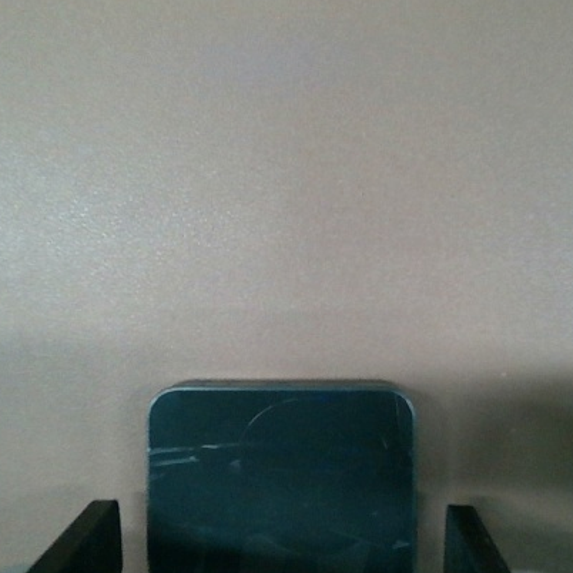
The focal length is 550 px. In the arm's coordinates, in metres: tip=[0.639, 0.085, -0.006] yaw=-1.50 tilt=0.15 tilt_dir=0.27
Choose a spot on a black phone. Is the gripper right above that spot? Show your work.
Black phone: at (280, 516)
Going straight down, the gripper lands at: (288, 517)
Error right in the picture ≈ -0.001 m
Error up in the picture ≈ 0.005 m
Picture right, in the arm's axes = (cos(yaw), sin(yaw)) = (cos(-1.50), sin(-1.50)) = (0.071, -0.997)
Picture up, in the arm's axes = (-sin(yaw), cos(yaw)) = (0.997, 0.071)
Move = error right × picture right + error up × picture up = -0.001 × (0.071, -0.997) + 0.005 × (0.997, 0.071) = (0.005, 0.001) m
Goal = tip + move = (0.639, 0.085) + (0.005, 0.001) = (0.644, 0.086) m
Distance to move = √(0.005² + 0.001²) = 0.005 m
Lined up (within 0.02 m)? 0.005 < 0.02, so yes
